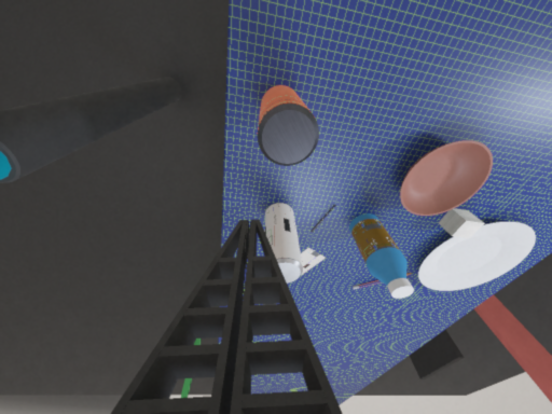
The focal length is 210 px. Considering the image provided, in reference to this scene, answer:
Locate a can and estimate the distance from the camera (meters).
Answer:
(286, 127), 0.169 meters

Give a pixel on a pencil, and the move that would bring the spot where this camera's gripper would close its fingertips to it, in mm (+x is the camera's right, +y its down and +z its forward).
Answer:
(370,283), offset (250, 184, 429)

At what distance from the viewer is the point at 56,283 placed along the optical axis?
5.200 feet

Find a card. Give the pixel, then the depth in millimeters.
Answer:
(309, 259), 469 millimeters

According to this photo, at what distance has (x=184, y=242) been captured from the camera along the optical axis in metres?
1.379

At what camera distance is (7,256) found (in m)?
1.397

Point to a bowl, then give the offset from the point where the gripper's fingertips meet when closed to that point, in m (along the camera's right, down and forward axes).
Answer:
(445, 177), offset (0.300, -0.059, 0.257)

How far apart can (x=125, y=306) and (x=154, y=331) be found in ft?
1.610

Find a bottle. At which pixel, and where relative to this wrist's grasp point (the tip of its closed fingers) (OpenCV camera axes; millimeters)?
(381, 254), offset (175, 66, 227)

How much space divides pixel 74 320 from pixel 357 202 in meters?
2.749

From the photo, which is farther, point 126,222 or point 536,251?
point 126,222

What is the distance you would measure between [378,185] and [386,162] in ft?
0.145

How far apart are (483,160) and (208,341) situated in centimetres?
270.8

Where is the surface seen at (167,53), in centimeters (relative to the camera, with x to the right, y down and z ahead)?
(-41.4, -58.7, 79.2)

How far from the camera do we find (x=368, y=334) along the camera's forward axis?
715mm

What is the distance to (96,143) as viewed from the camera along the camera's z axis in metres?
0.982

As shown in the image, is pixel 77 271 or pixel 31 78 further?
pixel 77 271

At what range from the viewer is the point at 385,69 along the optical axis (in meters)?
0.261

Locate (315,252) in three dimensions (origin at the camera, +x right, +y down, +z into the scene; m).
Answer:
(0.087, 0.101, 0.457)

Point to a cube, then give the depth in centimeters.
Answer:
(460, 223), 37.5 centimeters

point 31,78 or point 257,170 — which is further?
point 31,78

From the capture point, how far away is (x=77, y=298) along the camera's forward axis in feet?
5.612

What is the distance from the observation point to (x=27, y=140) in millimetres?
309
